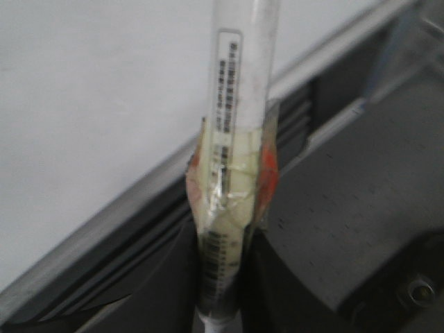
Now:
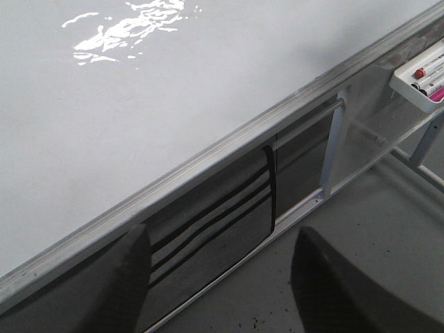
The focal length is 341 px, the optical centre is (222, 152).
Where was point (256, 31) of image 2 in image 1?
out of view
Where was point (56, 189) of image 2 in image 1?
[28, 197]
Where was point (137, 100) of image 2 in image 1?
[113, 55]
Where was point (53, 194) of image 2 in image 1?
[25, 204]
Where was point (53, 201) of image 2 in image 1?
[28, 212]
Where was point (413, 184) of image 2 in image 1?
out of view
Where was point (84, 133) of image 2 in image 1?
[45, 118]
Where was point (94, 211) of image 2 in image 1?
[88, 212]
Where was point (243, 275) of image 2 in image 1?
hidden
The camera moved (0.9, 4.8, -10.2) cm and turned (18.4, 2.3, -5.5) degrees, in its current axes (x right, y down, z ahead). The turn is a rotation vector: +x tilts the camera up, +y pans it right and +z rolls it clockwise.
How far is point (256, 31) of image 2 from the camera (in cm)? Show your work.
Match in image 1: out of view, so can't triangulate
Depth by eye ≈ 33.2 cm
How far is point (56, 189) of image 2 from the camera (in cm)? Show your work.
Match in image 1: (28, 197)
Lens distortion: small
Corrected for the turn = (28, 197) rotated by (-18.4, -2.3, 5.5) degrees = (-19, 297)
Disparity in y = 297 − 189 = 108 px
Pixels from centre = 297 − 152 = 145 px
Depth = (focal length × move down − pixels from centre × move ahead) ÷ disparity = (341 × 4.8 − 145 × (-10.2)) ÷ 108 = (1636.8 − (-1479)) ÷ 108 = 3115.8 ÷ 108 = 28.9 cm
